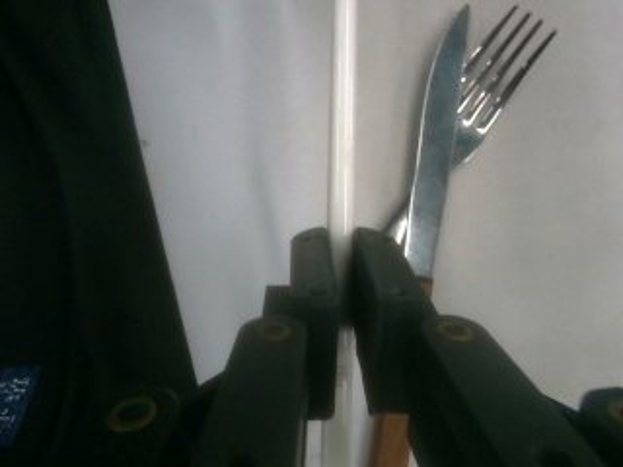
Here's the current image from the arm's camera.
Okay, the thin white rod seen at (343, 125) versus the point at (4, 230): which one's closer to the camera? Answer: Going with the thin white rod seen at (343, 125).
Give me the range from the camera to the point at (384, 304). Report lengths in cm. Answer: Around 7 cm.
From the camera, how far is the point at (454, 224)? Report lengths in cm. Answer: Somewhere near 18 cm.
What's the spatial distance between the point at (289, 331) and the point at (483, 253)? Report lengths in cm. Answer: About 13 cm apart.
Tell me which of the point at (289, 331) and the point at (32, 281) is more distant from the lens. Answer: The point at (32, 281) is deeper.
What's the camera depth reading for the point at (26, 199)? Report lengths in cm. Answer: Roughly 20 cm from the viewpoint.
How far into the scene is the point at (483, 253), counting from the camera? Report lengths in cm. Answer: Roughly 18 cm from the viewpoint.
